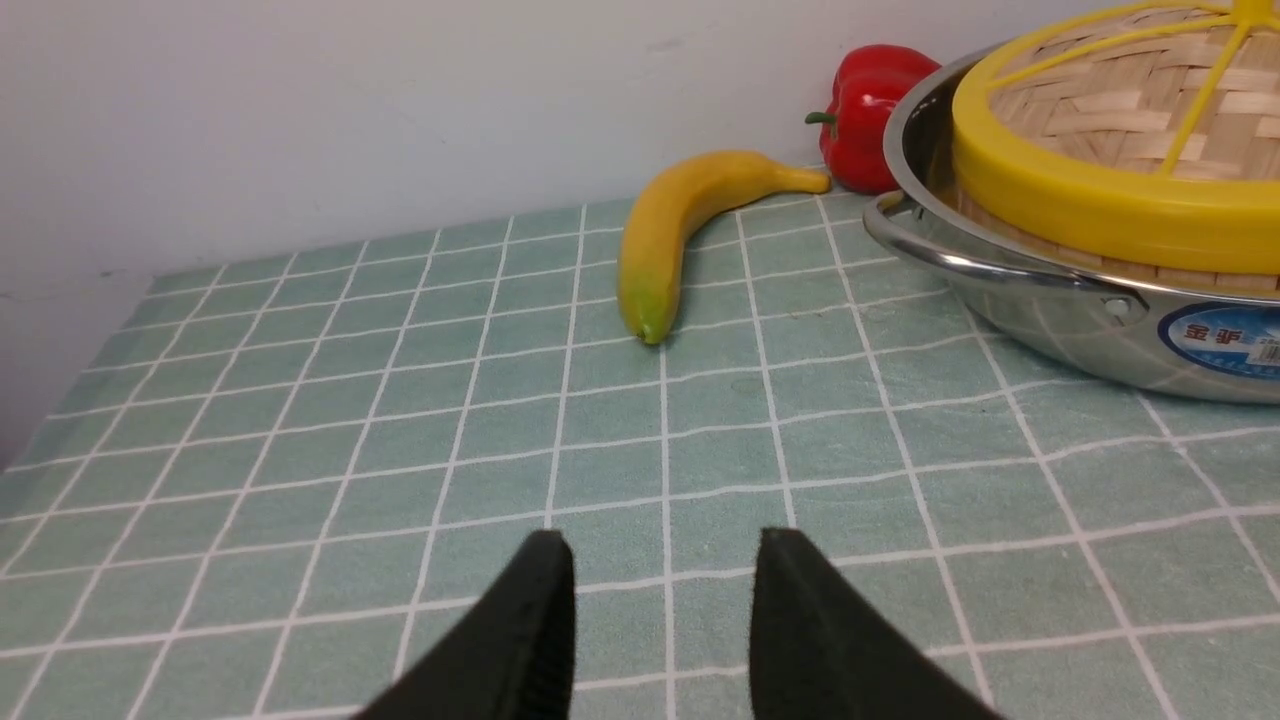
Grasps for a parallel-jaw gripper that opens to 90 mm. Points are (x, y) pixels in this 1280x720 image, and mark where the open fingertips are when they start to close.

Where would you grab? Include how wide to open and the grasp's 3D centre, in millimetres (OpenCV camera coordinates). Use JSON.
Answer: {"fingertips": [[620, 224], [728, 247]], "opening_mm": 71, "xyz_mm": [16, -74, 493]}

